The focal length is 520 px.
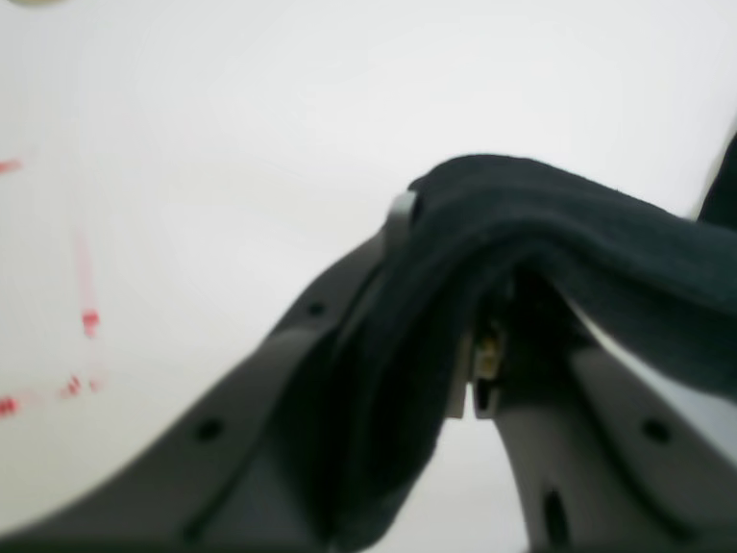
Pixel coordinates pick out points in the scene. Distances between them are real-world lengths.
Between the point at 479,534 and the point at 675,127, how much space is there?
28.3 cm

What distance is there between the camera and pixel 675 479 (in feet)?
0.176

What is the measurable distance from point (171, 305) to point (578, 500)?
1.019 ft

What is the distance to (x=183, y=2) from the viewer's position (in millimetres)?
403

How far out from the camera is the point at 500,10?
0.363m

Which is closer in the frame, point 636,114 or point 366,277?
point 366,277

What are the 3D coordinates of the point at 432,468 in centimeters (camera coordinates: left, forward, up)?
(-3.7, 29.6, -10.8)

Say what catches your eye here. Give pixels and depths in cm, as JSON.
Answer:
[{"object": "red-outlined rectangle", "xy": [16, 287], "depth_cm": 35.9}]

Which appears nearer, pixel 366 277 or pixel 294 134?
pixel 366 277

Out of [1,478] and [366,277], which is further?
[1,478]

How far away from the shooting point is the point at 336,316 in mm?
92

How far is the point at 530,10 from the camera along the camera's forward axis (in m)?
0.360

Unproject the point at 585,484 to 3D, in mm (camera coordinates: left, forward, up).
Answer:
(-28, 66, -27)

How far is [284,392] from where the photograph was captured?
0.239ft

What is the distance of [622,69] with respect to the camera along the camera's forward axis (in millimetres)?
338

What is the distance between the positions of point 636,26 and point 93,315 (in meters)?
0.411

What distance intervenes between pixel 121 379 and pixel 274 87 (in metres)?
0.213

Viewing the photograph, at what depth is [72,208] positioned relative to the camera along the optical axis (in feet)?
1.212
